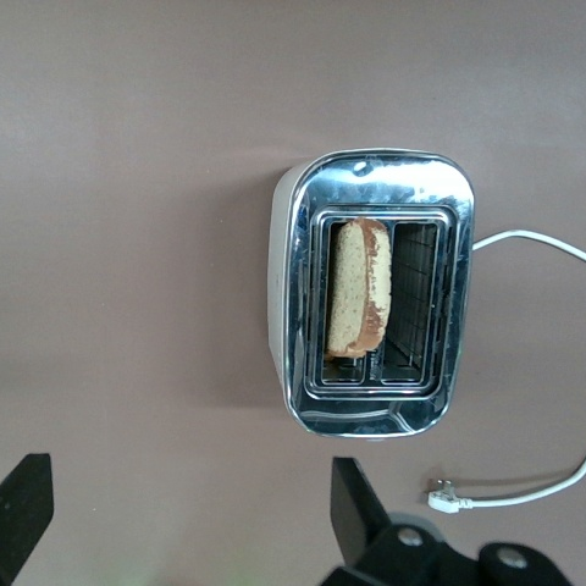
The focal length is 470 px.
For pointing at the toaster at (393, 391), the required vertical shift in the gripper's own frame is down.
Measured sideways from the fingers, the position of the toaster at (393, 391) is 15.8 centimeters right.
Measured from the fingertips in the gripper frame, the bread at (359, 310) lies 10.9 centimeters right, 2.7 centimeters up and 18.5 centimeters forward.
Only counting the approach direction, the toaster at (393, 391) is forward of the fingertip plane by 24.3 centimeters.
